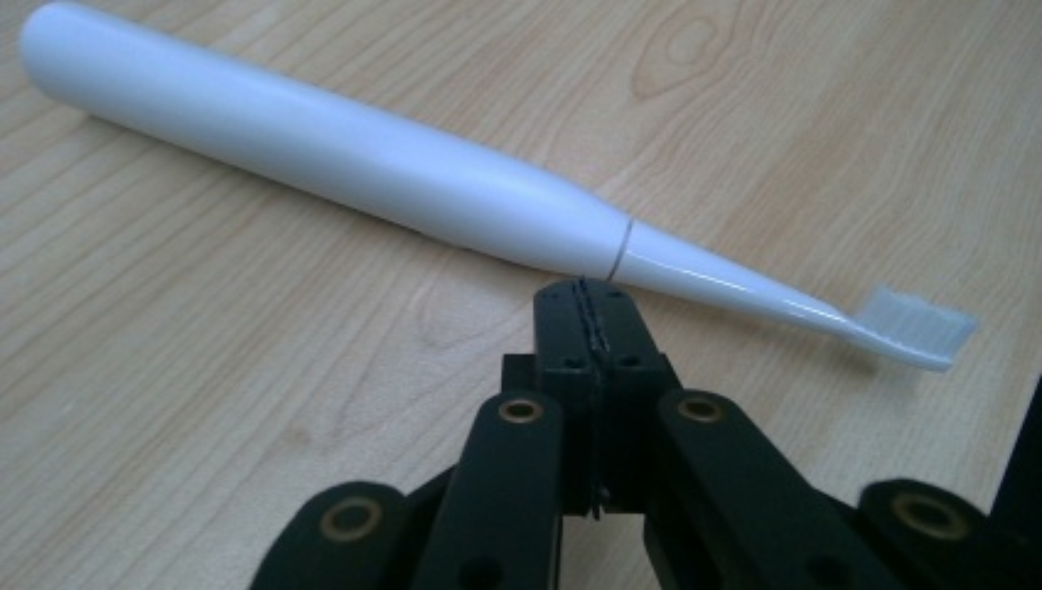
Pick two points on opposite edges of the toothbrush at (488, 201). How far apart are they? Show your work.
True span ≈ 2.3 cm
Opposite edges: (472, 249), (505, 157)
Span in the image = √((505 − 472)² + (249 − 157)²) = 98 px
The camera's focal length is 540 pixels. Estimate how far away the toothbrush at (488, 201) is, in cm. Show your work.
Distance from the camera = focal length × true span ÷ span in the image = 540 × 2.3 ÷ 98 = 12.7 cm
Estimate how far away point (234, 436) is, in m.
0.116
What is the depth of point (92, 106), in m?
0.131
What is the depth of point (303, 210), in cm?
13.8
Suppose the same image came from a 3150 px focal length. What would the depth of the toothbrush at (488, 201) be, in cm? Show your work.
Distance from the camera = focal length × true span ÷ span in the image = 3150 × 2.3 ÷ 98 = 73.9 cm
